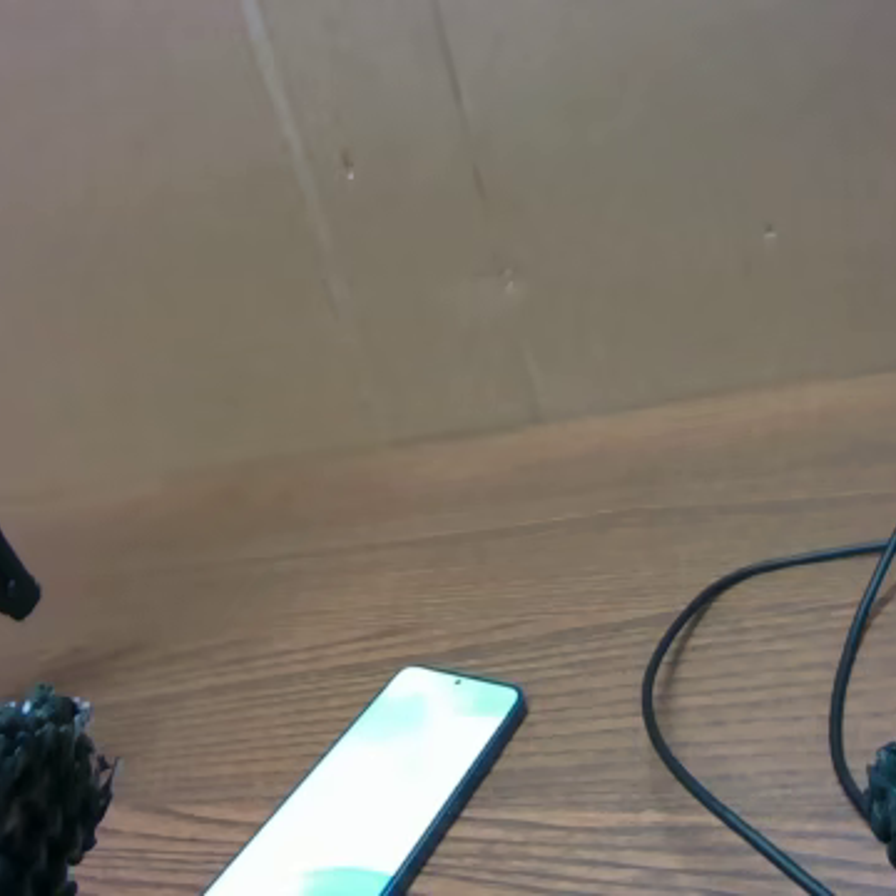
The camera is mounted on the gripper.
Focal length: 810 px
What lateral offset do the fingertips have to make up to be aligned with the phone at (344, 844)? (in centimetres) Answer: Left by 6.4 cm.
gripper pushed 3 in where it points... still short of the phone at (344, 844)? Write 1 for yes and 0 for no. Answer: 1
